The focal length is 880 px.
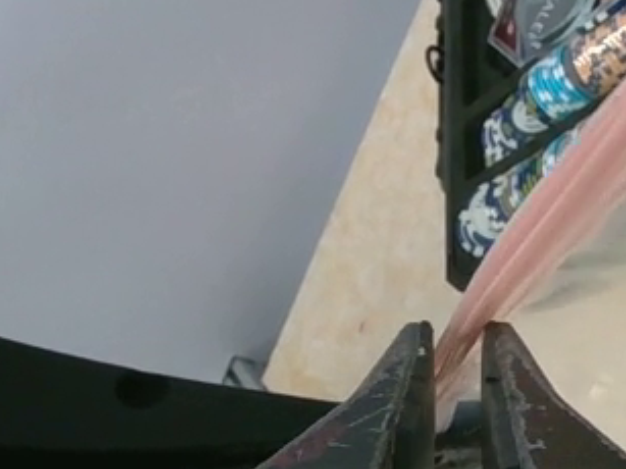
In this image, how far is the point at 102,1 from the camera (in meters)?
0.717

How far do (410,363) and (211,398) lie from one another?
66mm

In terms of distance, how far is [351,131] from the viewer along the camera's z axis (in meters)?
0.823

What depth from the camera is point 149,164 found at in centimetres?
76.6

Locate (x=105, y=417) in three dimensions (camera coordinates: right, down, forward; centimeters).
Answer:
(-3.5, 3.2, 16.4)

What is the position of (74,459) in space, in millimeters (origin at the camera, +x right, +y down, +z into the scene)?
(-39, 38, 159)

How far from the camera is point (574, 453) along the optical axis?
3.39 inches

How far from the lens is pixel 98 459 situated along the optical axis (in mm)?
161

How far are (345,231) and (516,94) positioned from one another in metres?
0.280

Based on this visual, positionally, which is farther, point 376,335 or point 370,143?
point 370,143

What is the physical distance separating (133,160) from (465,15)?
31.7cm

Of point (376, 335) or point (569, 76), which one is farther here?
point (376, 335)

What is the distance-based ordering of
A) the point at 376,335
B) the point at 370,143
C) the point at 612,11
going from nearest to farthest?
the point at 612,11, the point at 376,335, the point at 370,143

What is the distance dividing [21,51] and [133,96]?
0.087 metres

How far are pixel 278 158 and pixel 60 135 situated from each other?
0.180 m

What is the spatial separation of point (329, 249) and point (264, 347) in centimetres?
14.7

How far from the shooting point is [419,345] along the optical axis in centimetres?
12.7

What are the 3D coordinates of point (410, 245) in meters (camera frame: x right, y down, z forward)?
(0.073, 0.008, 0.648)

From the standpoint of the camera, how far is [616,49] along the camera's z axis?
0.412m

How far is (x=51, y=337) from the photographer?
2.553ft

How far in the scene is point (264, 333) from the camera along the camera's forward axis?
85.1 centimetres

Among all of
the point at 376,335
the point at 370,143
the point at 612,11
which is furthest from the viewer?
the point at 370,143
